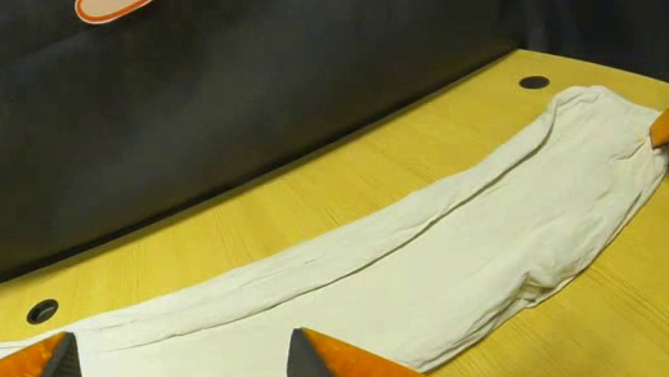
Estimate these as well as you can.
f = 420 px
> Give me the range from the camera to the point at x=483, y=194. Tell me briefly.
Looking through the camera, the point at x=483, y=194 is about 15.5in away.
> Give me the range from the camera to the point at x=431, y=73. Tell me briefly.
Looking through the camera, the point at x=431, y=73 is about 25.7in away.
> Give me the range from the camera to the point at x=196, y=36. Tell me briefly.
Looking through the camera, the point at x=196, y=36 is about 17.6in away.
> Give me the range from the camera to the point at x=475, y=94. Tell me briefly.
Looking through the camera, the point at x=475, y=94 is about 25.2in away.
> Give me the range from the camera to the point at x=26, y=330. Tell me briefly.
Looking through the camera, the point at x=26, y=330 is about 15.0in away.
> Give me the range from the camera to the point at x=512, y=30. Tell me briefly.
Looking through the camera, the point at x=512, y=30 is about 28.2in away.
